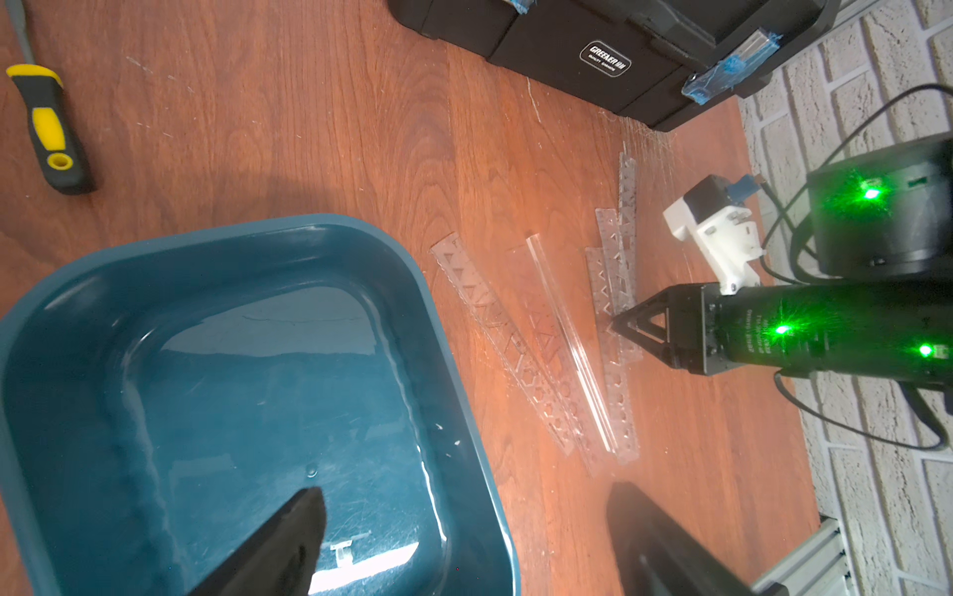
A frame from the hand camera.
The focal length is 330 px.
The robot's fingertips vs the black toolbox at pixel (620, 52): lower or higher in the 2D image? lower
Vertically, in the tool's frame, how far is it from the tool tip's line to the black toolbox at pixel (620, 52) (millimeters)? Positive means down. -145
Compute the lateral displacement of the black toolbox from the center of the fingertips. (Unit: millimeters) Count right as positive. +142
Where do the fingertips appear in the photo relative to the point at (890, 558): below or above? above
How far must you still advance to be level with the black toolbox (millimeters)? 315
